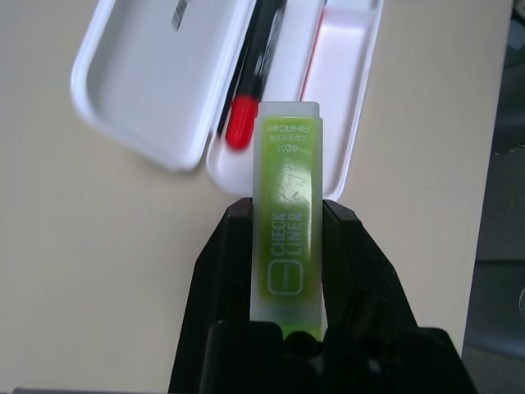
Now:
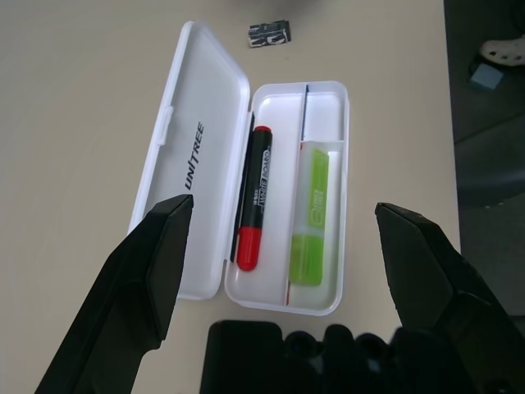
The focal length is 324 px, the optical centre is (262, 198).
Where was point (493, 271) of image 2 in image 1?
hidden
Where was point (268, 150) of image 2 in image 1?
[281, 13]
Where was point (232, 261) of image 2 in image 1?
[219, 134]
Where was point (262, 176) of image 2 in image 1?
[269, 44]
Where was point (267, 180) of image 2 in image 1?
[274, 49]
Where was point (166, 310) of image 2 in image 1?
on the gripper
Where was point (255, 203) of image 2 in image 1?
[256, 73]
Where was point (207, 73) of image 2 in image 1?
out of view
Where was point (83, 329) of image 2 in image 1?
on the gripper
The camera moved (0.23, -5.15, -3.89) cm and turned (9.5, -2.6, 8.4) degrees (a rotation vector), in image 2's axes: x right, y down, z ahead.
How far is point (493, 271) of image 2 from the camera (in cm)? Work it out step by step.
In image 1: hidden, so can't triangulate
Estimated depth ≈ 86.3 cm
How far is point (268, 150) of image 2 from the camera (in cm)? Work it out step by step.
In image 1: (281, 13)
Lens distortion: small
With the camera's turn undone = (281, 13) rotated by (-9.5, 2.6, -8.4) degrees = (272, 76)
Parallax in y = 76 - 150 = -74 px
Pixels from centre = 76 - 198 = -122 px
Depth = (focal length · move down - pixels from centre · move ahead) / parallax = (324 · (-5.15) - (-122) · (-3.89)) / (-74) = (-1668.6 - 474.58) / (-74) = -2143.18 / (-74) = 29.0 cm
